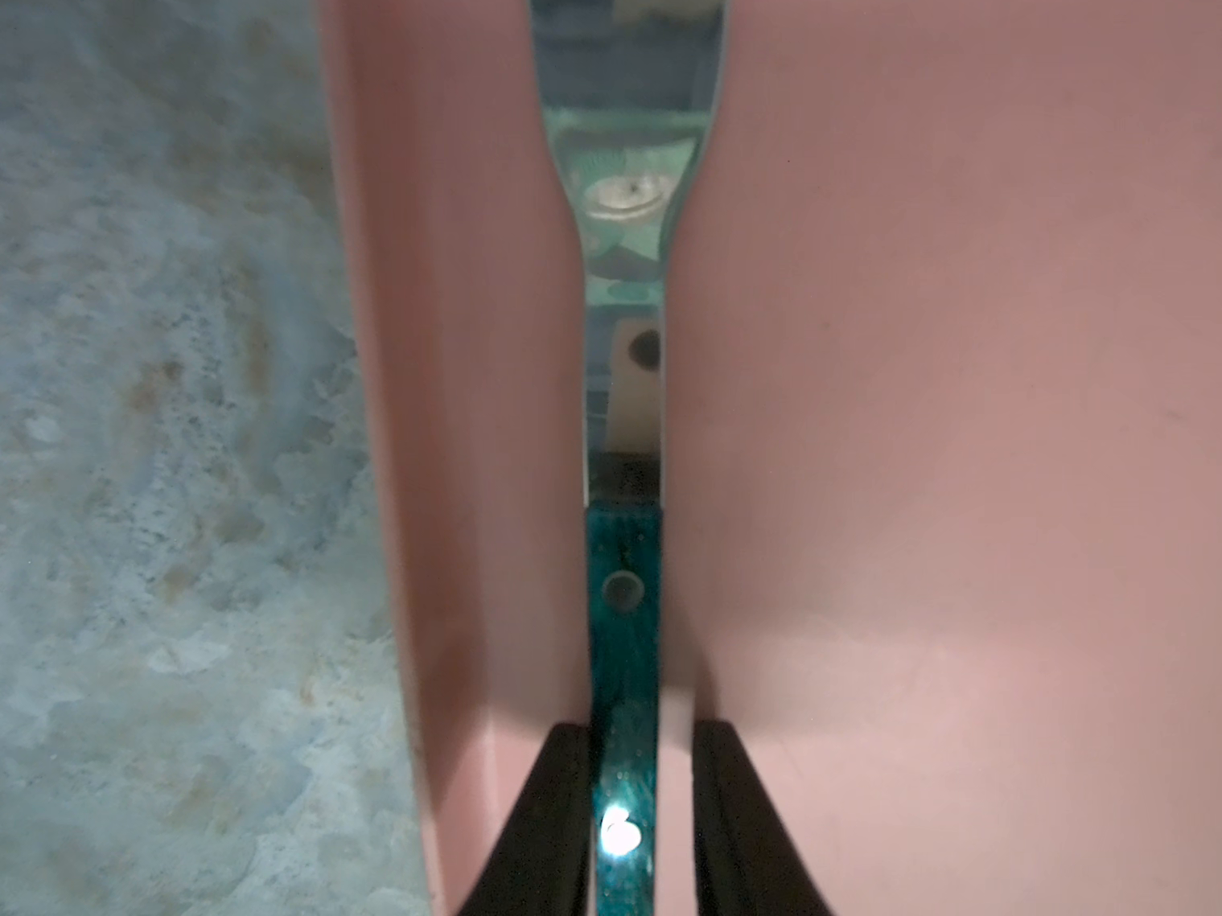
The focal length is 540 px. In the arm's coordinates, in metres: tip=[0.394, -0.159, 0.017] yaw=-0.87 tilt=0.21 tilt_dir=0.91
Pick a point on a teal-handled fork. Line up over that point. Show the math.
Teal-handled fork: pixel (624, 286)
Spot straight below the gripper: (641, 744)
Gap right in the image ≈ -0.003 m
Gap up in the image ≈ 0.073 m
Image right, in the arm's axes = (cos(yaw), sin(yaw)) = (cos(-0.87), sin(-0.87)) = (0.645, -0.764)
Image up, in the arm's axes = (-sin(yaw), cos(yaw)) = (0.764, 0.645)
Move = gap right × image right + gap up × image up = -0.003 × (0.645, -0.764) + 0.073 × (0.764, 0.645) = (0.054, 0.049) m
New position = tip + move = (0.394, -0.159) + (0.054, 0.049) = (0.448, -0.110) m
Length of the move = √(0.054² + 0.049²) = 0.073 m
Lined up already (within 0.02 m)? 0.073 ≥ 0.02, so no
